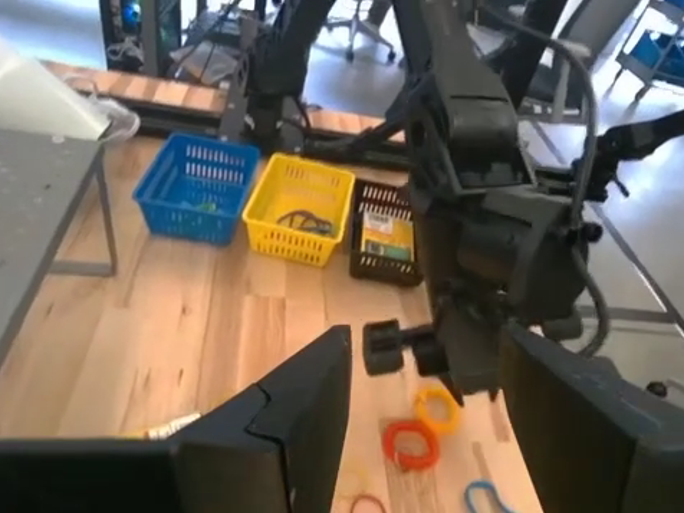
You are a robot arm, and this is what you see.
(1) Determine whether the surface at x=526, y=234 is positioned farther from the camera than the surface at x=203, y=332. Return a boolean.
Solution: False
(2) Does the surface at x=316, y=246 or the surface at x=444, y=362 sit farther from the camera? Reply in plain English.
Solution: The surface at x=316, y=246 is more distant.
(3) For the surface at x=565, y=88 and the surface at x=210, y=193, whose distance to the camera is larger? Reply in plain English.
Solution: The surface at x=565, y=88 is further away.
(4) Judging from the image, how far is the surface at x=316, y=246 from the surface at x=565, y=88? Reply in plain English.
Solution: Roughly 215.7 cm.
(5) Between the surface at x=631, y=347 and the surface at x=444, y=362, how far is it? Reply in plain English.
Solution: My estimate is 186.8 cm.
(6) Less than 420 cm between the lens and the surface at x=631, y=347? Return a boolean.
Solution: True
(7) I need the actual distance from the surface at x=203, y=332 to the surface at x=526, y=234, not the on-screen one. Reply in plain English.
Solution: Estimated: 33.6 cm.
